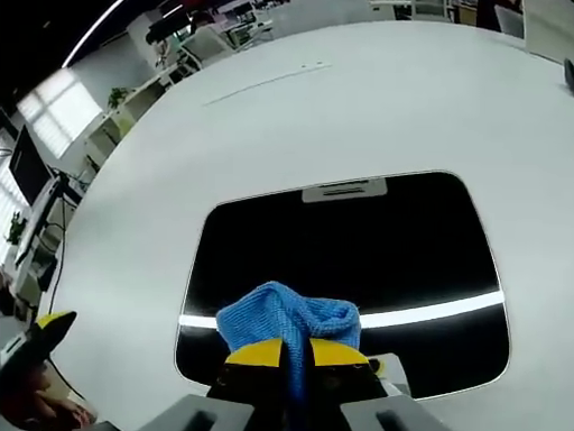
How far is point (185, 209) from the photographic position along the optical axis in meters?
0.257

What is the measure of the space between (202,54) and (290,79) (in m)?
1.844

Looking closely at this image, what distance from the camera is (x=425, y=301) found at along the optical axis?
0.383 ft

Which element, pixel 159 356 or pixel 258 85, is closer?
pixel 159 356

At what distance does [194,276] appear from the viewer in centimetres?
18.7

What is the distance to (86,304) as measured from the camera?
228 millimetres

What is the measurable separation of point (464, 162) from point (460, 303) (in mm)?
137

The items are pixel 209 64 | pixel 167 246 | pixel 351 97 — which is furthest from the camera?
pixel 209 64

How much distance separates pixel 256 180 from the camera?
0.244 meters

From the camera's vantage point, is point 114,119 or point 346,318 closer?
point 346,318

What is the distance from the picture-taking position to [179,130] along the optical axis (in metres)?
0.446

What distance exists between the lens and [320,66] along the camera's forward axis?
0.415m

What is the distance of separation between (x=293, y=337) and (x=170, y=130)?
52.5cm

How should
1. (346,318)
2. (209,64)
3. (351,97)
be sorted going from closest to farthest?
(346,318)
(351,97)
(209,64)

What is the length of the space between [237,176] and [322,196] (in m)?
0.112

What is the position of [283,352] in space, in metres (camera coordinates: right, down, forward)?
(-0.002, 0.061, 0.092)

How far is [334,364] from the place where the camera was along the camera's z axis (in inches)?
3.12

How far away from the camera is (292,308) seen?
0.353ft

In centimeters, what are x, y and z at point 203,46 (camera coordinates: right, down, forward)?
(-70.6, -148.2, 156.5)

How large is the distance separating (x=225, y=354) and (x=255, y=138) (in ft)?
0.837

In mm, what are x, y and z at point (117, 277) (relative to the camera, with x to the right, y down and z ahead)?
(-214, 74, 233)

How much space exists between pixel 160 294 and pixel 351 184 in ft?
0.661

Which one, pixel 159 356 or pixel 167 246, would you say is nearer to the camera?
pixel 159 356
